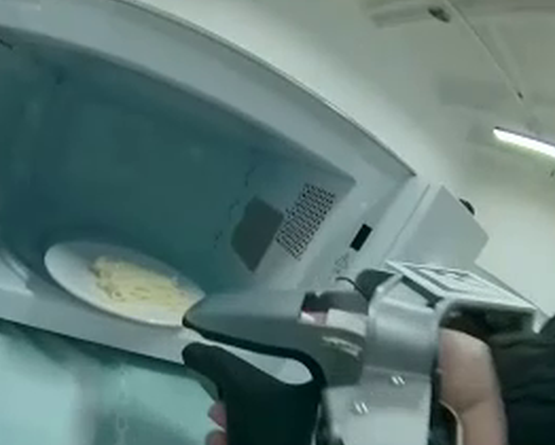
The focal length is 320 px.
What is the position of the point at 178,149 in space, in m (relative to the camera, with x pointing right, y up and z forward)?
(-0.125, 0.101, 0.425)

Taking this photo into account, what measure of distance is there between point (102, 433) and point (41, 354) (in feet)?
0.280

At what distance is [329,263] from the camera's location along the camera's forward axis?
27.8cm

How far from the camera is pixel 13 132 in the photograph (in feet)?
0.953

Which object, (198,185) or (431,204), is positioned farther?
(198,185)

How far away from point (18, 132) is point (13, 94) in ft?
0.273

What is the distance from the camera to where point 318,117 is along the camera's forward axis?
9.25 inches

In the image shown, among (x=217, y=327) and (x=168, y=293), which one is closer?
(x=217, y=327)

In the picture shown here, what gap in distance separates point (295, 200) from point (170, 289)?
15.1 centimetres

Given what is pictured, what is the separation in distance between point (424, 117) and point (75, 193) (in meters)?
5.304

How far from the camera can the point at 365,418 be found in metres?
0.094

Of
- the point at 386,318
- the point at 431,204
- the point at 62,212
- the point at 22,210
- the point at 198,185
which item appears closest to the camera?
the point at 386,318

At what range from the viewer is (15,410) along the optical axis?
0.130 metres

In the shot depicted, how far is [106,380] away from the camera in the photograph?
0.667 ft

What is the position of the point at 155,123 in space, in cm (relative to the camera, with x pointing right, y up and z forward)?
(-14.9, 13.4, 40.9)

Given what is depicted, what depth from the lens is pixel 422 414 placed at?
0.096 metres

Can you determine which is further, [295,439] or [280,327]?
[280,327]

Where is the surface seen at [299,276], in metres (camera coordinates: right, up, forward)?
(0.019, -0.045, 0.276)

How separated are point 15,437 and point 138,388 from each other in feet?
0.365

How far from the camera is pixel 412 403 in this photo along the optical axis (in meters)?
0.100

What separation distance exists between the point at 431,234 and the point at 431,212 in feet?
0.058

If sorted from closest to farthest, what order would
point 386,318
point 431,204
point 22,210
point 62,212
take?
point 386,318, point 431,204, point 22,210, point 62,212

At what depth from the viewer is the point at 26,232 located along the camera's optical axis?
0.876 feet
